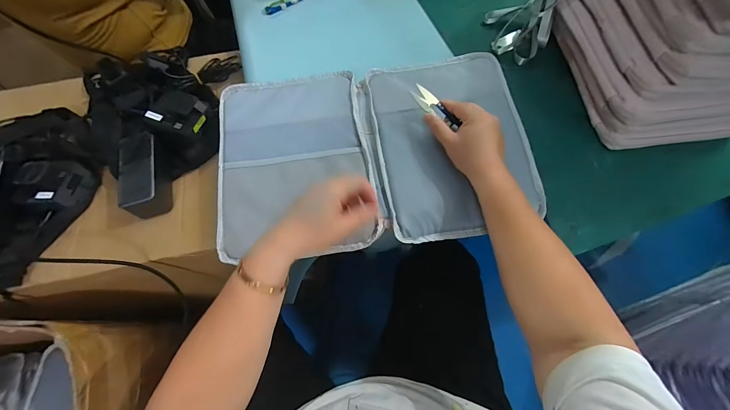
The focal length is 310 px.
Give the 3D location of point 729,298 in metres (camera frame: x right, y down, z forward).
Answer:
(0.959, 0.246, 0.814)

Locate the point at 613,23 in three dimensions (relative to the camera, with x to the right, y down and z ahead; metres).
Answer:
(0.345, -0.252, 0.430)

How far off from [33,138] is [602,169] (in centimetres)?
90.6

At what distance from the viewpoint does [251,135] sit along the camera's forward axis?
46.7 centimetres

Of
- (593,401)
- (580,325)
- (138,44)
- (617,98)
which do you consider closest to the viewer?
(593,401)

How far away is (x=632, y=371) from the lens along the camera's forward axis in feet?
0.834

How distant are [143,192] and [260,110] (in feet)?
0.692

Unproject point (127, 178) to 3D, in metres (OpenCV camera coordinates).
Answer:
(-0.364, -0.041, 0.474)

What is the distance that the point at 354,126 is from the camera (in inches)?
18.49

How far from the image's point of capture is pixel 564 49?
1.692 feet

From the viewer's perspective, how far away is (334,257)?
110.9cm

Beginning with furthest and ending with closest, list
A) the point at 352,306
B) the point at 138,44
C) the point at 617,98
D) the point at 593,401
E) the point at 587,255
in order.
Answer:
the point at 587,255 → the point at 352,306 → the point at 138,44 → the point at 617,98 → the point at 593,401

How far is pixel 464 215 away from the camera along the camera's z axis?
434 millimetres

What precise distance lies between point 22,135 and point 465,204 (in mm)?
710

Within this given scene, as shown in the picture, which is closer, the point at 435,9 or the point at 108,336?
the point at 108,336

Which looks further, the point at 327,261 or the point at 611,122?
the point at 327,261

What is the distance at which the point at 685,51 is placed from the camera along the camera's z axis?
0.358m

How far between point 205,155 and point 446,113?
0.402 meters

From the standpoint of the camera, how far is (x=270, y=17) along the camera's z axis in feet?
1.944

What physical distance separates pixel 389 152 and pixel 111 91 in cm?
49.4

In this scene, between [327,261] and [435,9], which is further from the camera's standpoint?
[327,261]

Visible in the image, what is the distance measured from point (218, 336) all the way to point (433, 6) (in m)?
0.662

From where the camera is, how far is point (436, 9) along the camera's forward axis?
0.605 m
